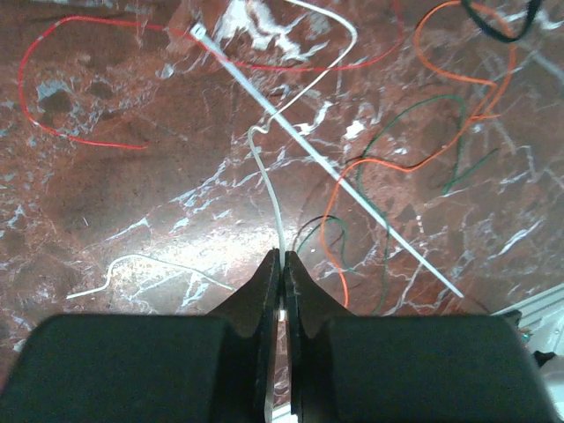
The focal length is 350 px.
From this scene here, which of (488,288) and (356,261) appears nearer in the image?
(356,261)

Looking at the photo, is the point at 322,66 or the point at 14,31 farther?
the point at 322,66

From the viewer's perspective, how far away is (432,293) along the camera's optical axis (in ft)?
1.529

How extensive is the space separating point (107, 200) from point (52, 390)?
240mm

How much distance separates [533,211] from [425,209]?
0.232 m

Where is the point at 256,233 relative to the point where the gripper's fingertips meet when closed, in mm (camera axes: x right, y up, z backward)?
(-18, 0, -159)

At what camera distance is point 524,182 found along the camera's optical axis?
46.8 centimetres

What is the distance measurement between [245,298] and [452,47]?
0.347m

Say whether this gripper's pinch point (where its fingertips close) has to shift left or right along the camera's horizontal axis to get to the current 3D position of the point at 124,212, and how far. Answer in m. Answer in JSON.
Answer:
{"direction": "left", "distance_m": 0.110}

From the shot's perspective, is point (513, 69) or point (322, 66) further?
point (513, 69)

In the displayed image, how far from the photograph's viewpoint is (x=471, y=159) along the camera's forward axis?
0.401m

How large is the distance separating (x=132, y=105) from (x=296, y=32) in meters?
0.132

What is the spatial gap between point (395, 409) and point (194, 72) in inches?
9.82

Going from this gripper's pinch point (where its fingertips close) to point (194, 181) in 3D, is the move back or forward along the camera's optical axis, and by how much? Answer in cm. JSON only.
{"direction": "forward", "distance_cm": 11.7}

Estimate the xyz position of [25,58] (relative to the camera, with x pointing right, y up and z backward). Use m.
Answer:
(-0.149, 0.089, -0.197)

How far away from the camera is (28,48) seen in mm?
196

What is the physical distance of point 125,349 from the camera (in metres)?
0.032

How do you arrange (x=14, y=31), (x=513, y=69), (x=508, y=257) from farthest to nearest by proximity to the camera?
1. (x=508, y=257)
2. (x=513, y=69)
3. (x=14, y=31)

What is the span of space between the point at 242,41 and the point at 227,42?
11mm

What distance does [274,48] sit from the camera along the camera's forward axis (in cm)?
25.7

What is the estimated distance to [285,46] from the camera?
0.260m

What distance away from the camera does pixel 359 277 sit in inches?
15.34

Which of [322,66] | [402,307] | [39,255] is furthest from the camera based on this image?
[402,307]

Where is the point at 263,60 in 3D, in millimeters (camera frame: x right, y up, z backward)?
(-15, 114, -256)

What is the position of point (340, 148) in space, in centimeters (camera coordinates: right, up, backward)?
(5.3, 5.9, -31.5)

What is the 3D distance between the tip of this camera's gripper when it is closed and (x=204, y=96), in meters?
0.150

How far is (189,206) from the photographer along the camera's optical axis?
0.895ft
